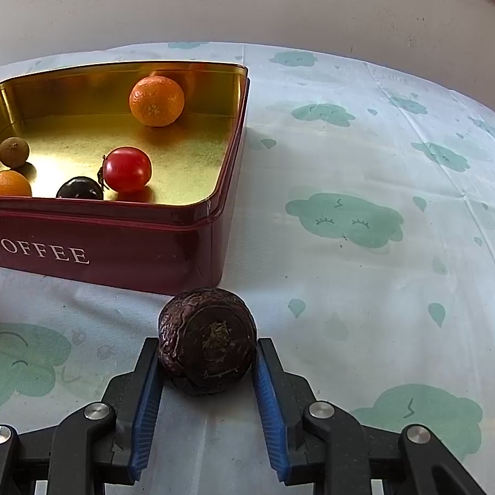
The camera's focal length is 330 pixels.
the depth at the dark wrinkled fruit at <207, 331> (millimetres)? 107
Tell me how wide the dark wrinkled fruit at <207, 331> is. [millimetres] 33
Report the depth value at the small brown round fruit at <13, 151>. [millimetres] 204
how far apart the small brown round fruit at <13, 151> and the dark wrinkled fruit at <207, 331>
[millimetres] 203
